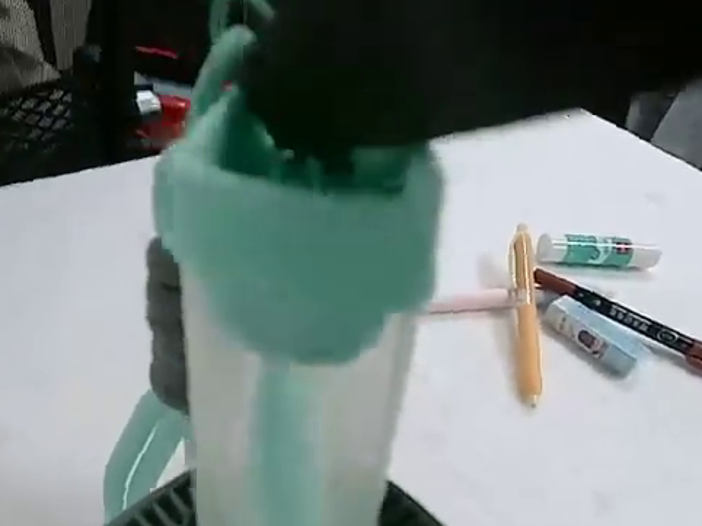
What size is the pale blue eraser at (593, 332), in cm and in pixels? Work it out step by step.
True size ≈ 5.4 cm
Edge pixels: (553, 302), (636, 364)
Size in the image = √((636 − 553)² + (364 − 302)²) = 104 px
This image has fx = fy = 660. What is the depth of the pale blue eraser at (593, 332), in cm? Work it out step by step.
Distance = focal length × true size ÷ size in the image = 660 × 5.4 ÷ 104 = 34.3 cm
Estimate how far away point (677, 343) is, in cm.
34.8
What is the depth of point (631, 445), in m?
0.312
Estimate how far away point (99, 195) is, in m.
0.453
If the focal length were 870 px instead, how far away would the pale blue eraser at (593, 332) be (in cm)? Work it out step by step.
Distance = focal length × true size ÷ size in the image = 870 × 5.4 ÷ 104 = 45.2 cm
